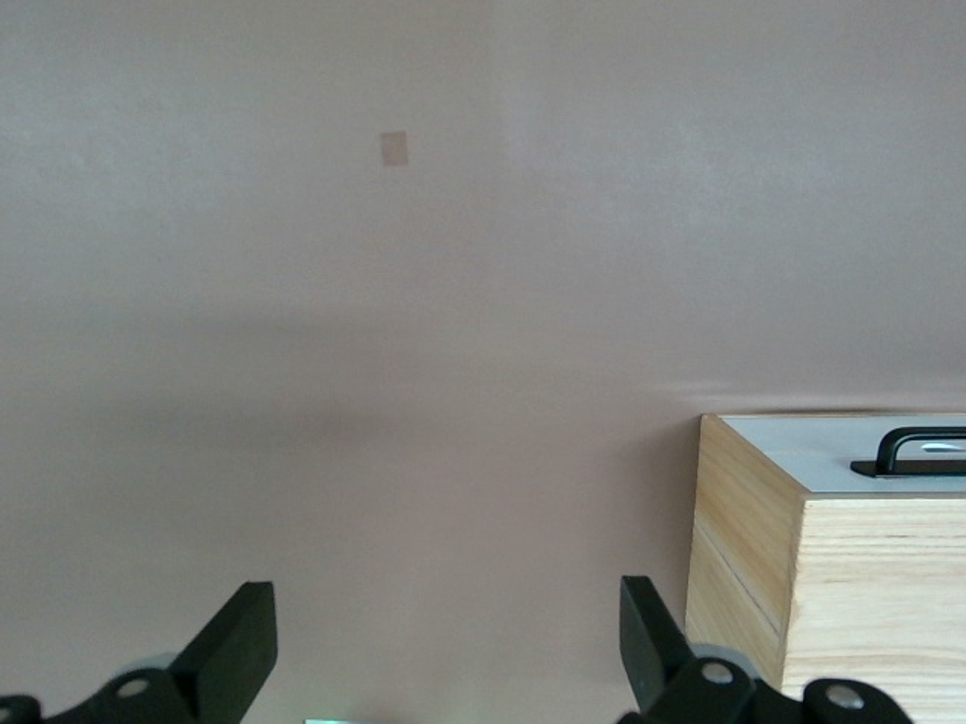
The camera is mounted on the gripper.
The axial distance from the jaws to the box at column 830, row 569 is 25 cm.
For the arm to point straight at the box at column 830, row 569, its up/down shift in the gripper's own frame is 10 cm down.
